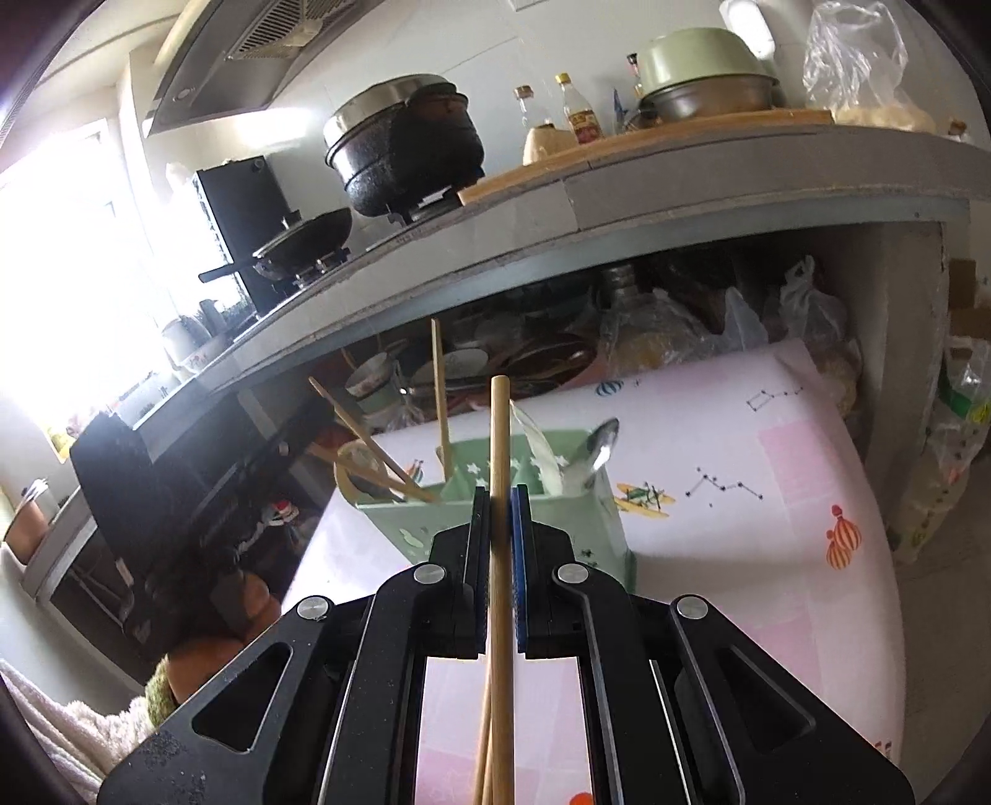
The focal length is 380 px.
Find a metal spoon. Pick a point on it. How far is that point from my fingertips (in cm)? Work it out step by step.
Where the fingertips would meet: pixel (509, 512), depth: about 12.9 cm
Metal spoon: pixel (593, 454), depth: about 19.9 cm
Ahead = object depth - fingertip depth = 19.9 - 12.9 = 7.0 cm
Right of the fingertips: about 4.5 cm
Down from the fingertips: about -1.2 cm
Total distance = sqrt(ahead^2 + right^2 + down^2) = sqrt(7.0^2 + 4.5^2 + (-1.2)^2) = 8.4 cm
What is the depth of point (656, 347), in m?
0.519
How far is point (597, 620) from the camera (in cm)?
6.4
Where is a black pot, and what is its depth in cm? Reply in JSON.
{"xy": [414, 149], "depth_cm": 48.4}
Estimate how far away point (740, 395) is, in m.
0.379
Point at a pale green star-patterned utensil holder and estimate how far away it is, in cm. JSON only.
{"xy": [589, 518], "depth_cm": 20.5}
